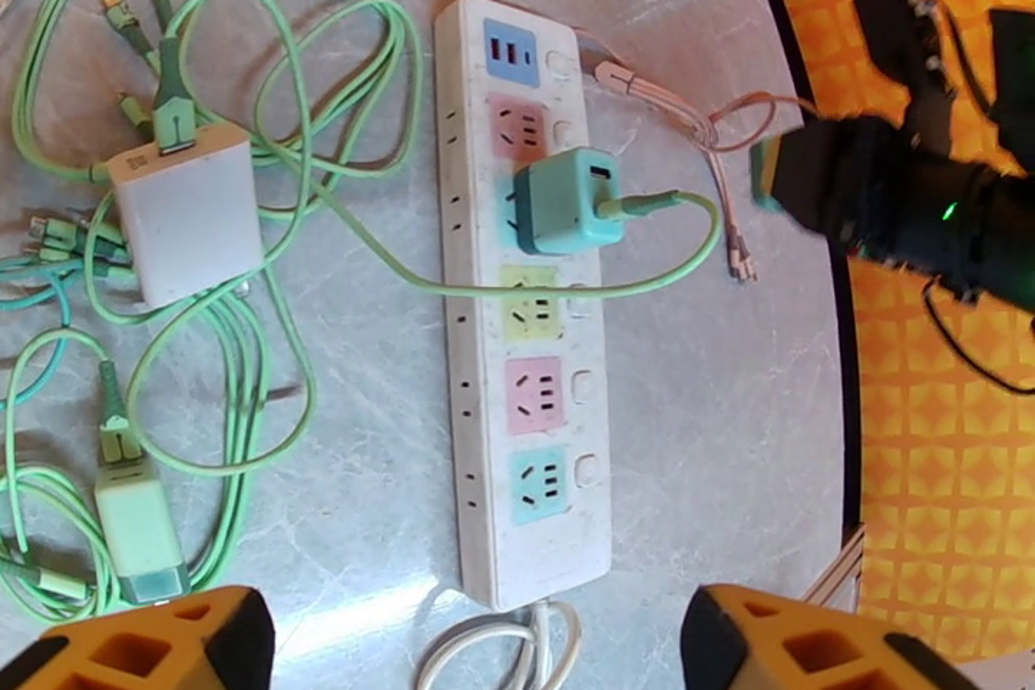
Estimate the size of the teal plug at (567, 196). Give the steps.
True size ≈ 4.3 cm
Edge pixels: (562, 152), (574, 252)
Apparent size = √((574 − 562)² + (252 − 152)²) = 101 px
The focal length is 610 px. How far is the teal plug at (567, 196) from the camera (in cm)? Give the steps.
Depth = focal length × true size ÷ apparent size = 610 × 4.3 ÷ 101 = 26.0 cm
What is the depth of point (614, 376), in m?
0.346
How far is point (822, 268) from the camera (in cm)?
53.0
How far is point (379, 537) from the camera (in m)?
0.259
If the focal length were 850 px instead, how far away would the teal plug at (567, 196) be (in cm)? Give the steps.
Depth = focal length × true size ÷ apparent size = 850 × 4.3 ÷ 101 = 36.2 cm
